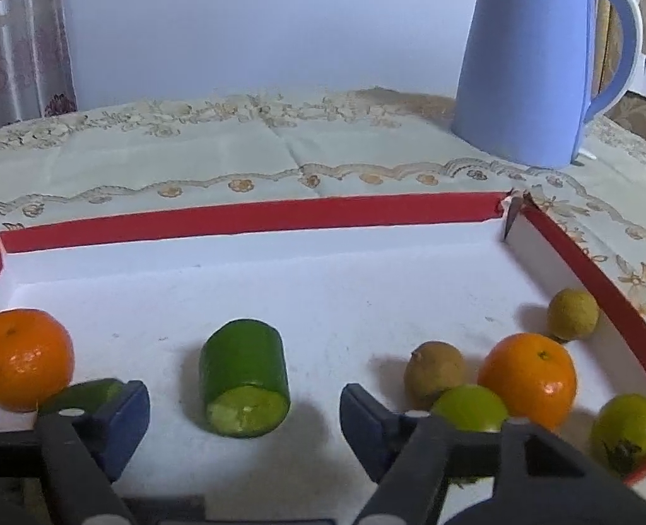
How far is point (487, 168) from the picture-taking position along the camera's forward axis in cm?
41.4

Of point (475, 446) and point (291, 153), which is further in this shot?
point (291, 153)

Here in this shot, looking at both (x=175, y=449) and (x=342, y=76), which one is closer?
(x=175, y=449)

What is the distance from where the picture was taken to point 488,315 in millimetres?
239

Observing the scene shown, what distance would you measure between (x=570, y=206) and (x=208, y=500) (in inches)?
14.59

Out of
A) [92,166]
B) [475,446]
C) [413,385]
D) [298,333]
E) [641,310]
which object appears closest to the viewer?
[475,446]

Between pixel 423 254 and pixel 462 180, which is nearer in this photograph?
pixel 423 254

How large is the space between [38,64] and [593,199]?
3.970 feet

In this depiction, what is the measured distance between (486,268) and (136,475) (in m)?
0.218

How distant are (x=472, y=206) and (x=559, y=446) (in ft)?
0.708

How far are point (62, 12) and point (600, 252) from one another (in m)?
1.226

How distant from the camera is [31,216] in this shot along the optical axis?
28.4 cm

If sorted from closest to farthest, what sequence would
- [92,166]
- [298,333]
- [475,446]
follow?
[475,446] < [298,333] < [92,166]

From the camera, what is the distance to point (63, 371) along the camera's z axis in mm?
160

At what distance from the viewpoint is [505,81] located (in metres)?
0.426

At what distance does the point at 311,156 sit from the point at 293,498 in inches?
11.82

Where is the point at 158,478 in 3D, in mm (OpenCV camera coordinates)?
(-56, 76, 145)

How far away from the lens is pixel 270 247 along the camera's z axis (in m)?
0.253

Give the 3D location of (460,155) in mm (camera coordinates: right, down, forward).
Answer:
(136, -103, 439)

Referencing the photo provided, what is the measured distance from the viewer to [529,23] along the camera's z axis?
0.388 metres

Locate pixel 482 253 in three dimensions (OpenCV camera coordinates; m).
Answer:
(0.100, -0.006, 0.283)

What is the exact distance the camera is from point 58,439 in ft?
0.251

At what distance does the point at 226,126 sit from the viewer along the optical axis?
0.444 meters
